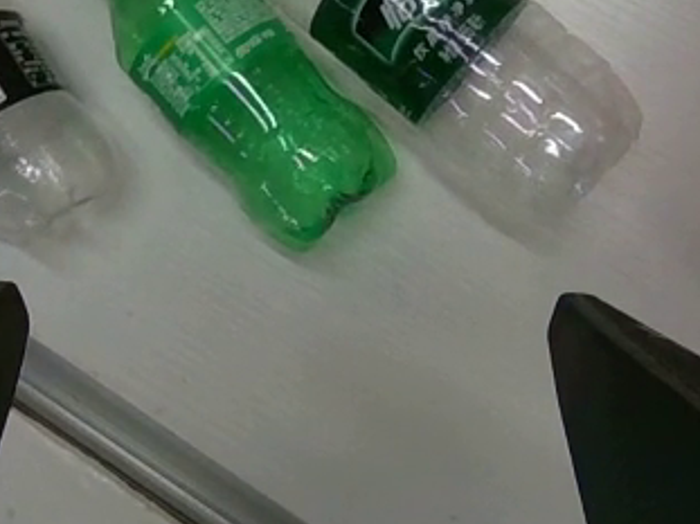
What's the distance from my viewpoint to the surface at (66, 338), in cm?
41.1 centimeters
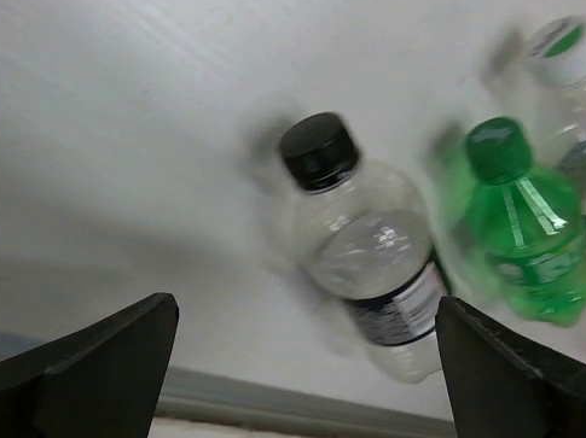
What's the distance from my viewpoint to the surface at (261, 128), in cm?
20.7 centimeters
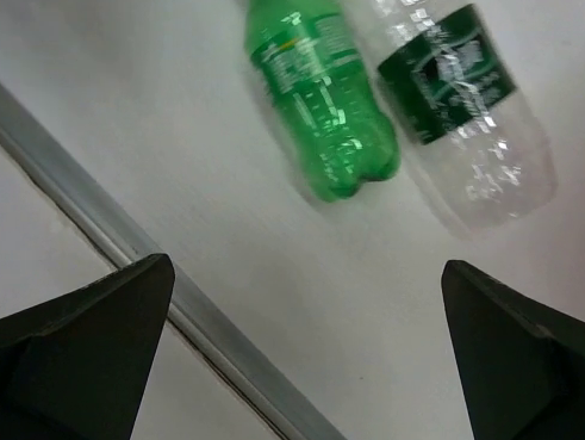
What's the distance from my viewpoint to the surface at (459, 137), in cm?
25.3 centimeters
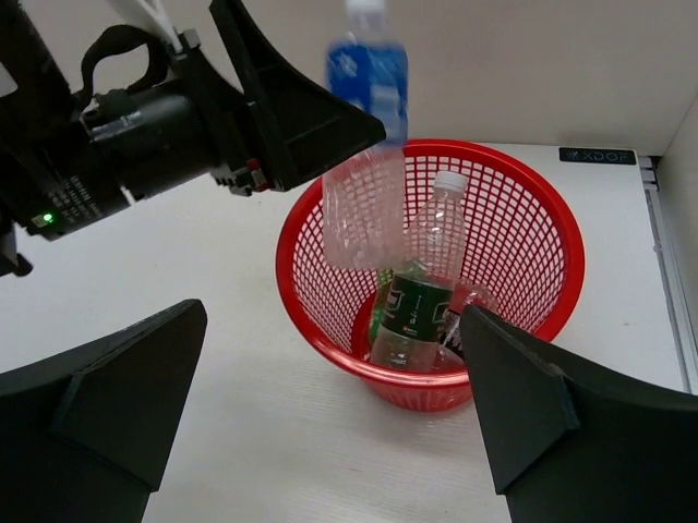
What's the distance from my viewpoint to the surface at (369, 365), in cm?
29.6 centimeters
